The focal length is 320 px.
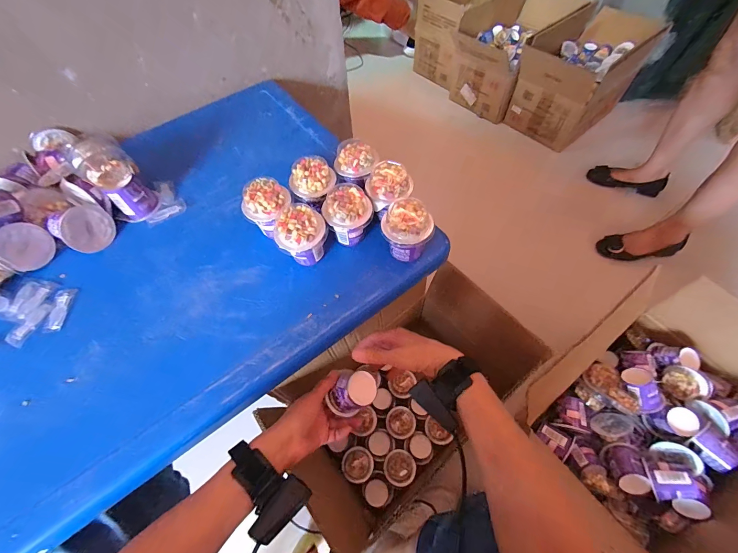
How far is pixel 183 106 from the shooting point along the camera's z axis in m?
0.662

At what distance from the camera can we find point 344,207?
42.4 cm

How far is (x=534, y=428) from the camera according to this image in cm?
63.1

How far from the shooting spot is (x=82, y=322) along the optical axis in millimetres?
443

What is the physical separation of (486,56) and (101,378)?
1503 millimetres

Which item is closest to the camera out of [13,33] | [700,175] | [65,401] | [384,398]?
[65,401]

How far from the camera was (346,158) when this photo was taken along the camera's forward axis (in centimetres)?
47.1

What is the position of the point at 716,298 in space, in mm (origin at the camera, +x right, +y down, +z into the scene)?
(905, 58, 824)

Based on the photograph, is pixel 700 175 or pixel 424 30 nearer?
pixel 700 175

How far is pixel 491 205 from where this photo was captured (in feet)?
5.213

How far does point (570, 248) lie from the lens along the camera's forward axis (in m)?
1.308

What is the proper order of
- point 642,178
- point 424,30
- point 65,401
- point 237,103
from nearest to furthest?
point 65,401
point 237,103
point 642,178
point 424,30

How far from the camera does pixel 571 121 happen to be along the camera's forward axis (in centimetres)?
109.8

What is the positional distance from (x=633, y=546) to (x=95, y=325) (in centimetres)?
86.7

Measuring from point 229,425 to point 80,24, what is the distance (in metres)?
0.722

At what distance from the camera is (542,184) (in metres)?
1.397

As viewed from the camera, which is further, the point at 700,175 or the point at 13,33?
the point at 700,175

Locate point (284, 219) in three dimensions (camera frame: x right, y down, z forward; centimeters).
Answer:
(-11.0, -7.4, 41.2)

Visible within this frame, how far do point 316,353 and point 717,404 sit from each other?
30.78 inches

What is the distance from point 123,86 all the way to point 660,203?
1507mm

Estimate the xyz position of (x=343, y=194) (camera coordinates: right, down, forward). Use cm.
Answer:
(-3.5, -11.2, 43.2)

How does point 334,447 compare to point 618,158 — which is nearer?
point 334,447

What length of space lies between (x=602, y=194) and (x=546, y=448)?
1053mm
